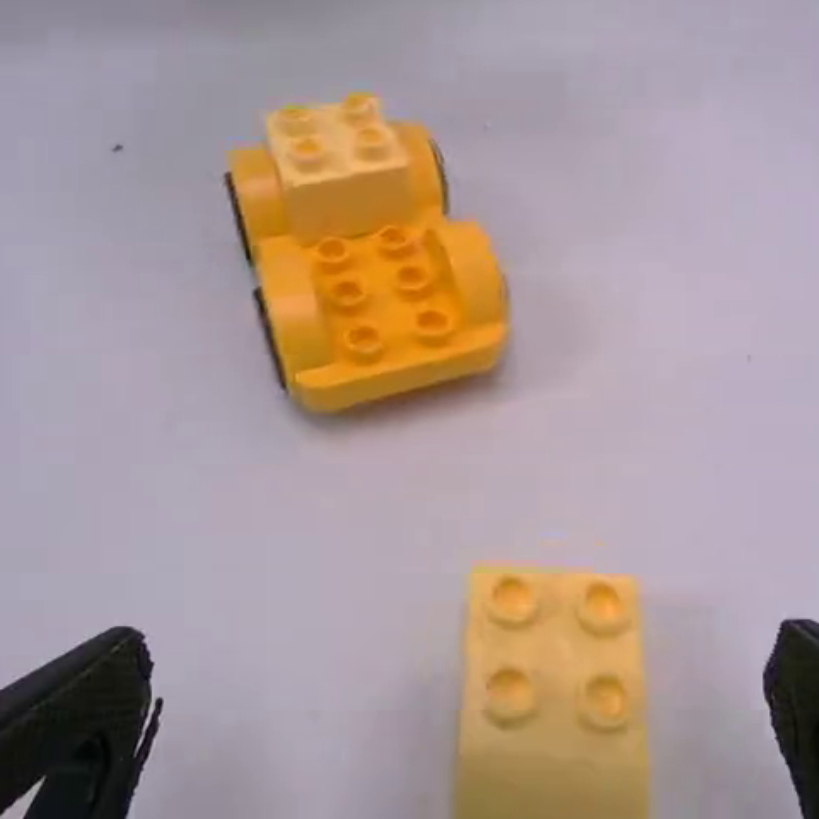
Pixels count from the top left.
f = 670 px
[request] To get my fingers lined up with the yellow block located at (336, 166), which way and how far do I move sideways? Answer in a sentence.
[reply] The horizontal offset in the image from the tool tip to the yellow block located at (336, 166) is 3.2 centimeters left.
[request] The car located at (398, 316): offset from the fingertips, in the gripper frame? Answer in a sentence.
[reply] The hand-frame displacement from the fingertips to the car located at (398, 316) is 1.6 centimeters left, 2.3 centimeters up and 8.9 centimeters forward.
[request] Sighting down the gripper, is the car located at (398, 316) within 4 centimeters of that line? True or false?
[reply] True
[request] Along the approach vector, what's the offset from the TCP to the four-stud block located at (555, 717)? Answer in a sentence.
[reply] Counting only the direction the gripper points, the four-stud block located at (555, 717) is ahead of the jaw tips by 0.7 centimeters.
